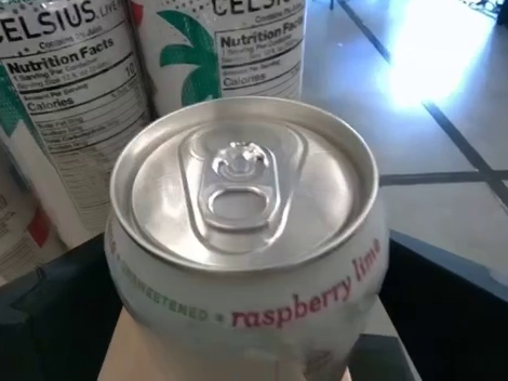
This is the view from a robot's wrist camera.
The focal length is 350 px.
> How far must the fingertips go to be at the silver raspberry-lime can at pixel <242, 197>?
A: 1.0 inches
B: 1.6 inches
B
